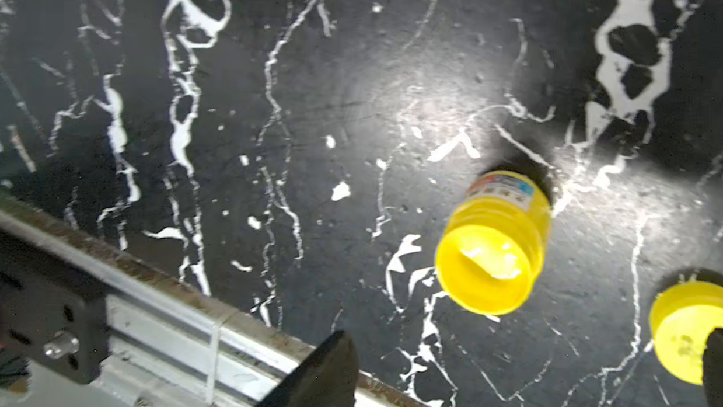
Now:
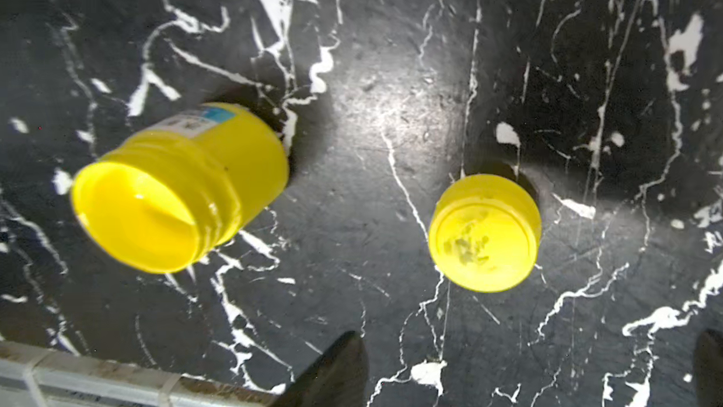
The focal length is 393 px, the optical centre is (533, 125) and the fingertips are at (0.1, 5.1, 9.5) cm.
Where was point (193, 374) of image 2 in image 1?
[365, 370]
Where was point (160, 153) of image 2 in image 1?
[511, 223]
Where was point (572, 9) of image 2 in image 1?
out of view
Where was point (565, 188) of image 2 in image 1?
out of view
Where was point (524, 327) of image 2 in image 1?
out of view
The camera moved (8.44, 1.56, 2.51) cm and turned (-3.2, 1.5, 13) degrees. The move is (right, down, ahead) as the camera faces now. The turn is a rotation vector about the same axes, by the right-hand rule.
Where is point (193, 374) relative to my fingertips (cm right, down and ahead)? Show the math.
In image 1: (365, 370)
Lens distortion: small
Without the rotation = (365, 370) rotated by (3.2, -1.5, -13) degrees = (415, 374)
Disparity in x = 415 - 193 = 222 px
Pixels from centre = 415 - 533 = -118 px
Depth = (focal length * move right - pixels from centre * move ahead) / disparity = (393 * 8.44 - (-118) * 2.51) / 222 = (3316.92 - (-296.18)) / 222 = 3613.1 / 222 = 16.3 cm
Right of the camera ≈ -14.1 cm
Down from the camera ≈ 9.6 cm
Offset = (right, down, depth) - fingertips = (-14.1, 9.6, 16.3) - (0.1, 5.1, 9.5) = (-14.2, 4.5, 6.8) cm
Is that point where the fingertips would close? no
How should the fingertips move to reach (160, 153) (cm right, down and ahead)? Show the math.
In image 1: (511, 223)
Lens distortion: small
Without the rotation = (511, 223) rotated by (3.2, -1.5, -13) degrees = (521, 204)
Disparity in x = 521 - 160 = 361 px
Pixels from centre = 521 - 533 = -12 px
Depth = (focal length * move right - pixels from centre * move ahead) / disparity = (393 * 8.44 - (-12) * 2.51) / 361 = (3316.92 - (-30.12)) / 361 = 3347.04 / 361 = 9.3 cm
Right of the camera = (x - centre x) * depth / focal length = (160 - 533) * 9.3 / 393 = -8.8 cm
Down from the camera = (y - centre y) * depth / focal length = (153 - 125) * 9.3 / 393 = 0.7 cm
Offset = (right, down, depth) - fingertips = (-8.8, 0.7, 9.3) - (0.1, 5.1, 9.5) = (-8.9, -4.4, -0.2) cm
Is that point where the fingertips would close? no
